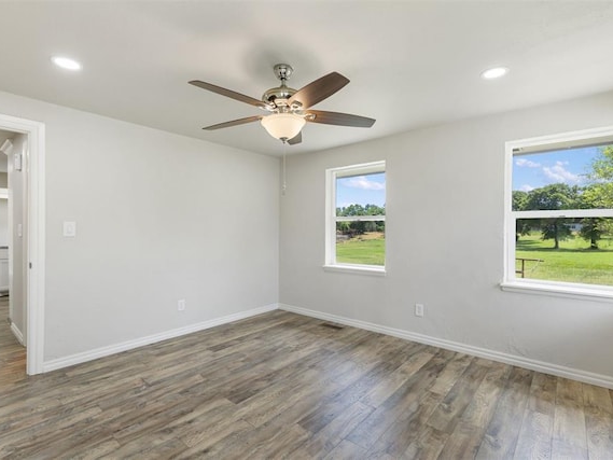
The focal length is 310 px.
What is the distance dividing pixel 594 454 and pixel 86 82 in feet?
13.5

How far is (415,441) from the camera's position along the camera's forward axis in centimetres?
184

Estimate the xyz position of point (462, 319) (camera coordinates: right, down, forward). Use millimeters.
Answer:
(1619, 925, 3133)

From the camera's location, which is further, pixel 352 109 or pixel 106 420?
pixel 352 109

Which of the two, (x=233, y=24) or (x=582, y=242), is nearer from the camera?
(x=233, y=24)

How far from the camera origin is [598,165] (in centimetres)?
253

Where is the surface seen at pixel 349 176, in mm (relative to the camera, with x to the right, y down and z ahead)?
(608, -752, 4284)

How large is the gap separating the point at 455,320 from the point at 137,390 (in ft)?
9.82

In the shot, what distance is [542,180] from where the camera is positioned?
9.13ft

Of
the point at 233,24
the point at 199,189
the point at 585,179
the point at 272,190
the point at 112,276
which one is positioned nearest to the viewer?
the point at 233,24

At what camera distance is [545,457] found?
1685 millimetres

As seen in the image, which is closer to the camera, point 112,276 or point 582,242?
point 582,242

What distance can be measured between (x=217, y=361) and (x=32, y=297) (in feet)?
5.46

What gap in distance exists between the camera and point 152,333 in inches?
137

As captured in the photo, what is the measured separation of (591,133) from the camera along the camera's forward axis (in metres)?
2.51

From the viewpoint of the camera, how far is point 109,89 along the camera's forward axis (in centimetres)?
250

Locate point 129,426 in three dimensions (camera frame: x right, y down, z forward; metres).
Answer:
(-1.14, 1.27, 2.03)

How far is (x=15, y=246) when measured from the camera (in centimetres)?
377

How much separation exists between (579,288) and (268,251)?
3.66m

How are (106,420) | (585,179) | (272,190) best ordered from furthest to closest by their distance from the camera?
(272,190) > (585,179) > (106,420)

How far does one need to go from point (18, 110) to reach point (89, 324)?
6.50ft

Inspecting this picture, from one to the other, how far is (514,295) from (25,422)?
3.91m

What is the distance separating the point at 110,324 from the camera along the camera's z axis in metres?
3.18
